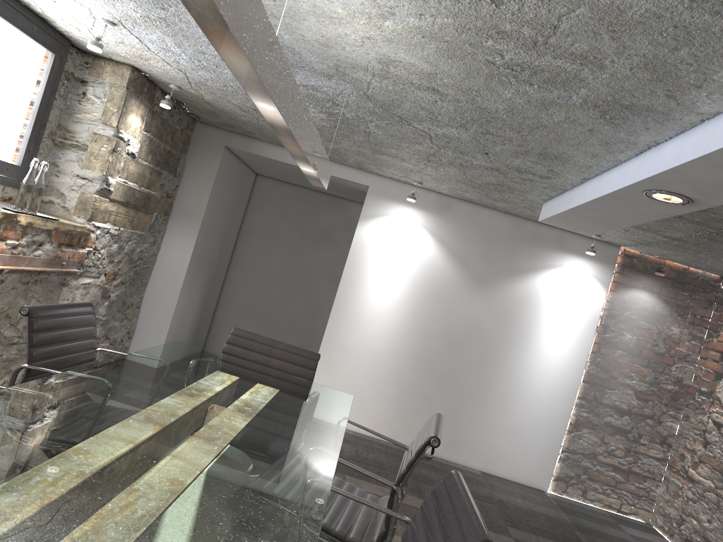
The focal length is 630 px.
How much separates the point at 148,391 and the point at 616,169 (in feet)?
7.71

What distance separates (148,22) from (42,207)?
1650 mm

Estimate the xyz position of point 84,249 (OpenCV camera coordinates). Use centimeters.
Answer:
(-180, -14, 406)

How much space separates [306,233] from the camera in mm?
6729

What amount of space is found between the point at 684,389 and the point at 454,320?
204 centimetres

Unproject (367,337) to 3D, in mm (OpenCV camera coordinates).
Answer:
(51, 567, 5322)

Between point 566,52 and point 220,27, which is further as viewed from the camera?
point 566,52

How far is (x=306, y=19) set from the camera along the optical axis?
94.1 inches

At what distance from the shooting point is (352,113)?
357cm

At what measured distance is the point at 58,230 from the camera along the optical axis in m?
3.65

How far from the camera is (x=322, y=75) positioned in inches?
120

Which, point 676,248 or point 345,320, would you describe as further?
point 345,320

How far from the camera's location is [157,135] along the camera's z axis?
4.67 m

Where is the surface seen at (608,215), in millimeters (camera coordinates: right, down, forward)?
(1404, -315, 3562)

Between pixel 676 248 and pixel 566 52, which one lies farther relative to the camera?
pixel 676 248

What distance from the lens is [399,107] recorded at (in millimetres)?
3187

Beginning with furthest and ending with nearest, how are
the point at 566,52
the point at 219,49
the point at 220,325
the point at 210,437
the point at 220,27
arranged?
the point at 220,325 → the point at 566,52 → the point at 210,437 → the point at 219,49 → the point at 220,27

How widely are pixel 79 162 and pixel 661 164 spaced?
341 centimetres

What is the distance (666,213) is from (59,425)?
283 centimetres

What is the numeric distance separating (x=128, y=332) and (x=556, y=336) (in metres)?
3.59

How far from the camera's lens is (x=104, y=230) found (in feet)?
14.0

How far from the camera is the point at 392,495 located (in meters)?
2.06

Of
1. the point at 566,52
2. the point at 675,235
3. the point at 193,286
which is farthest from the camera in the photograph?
the point at 193,286
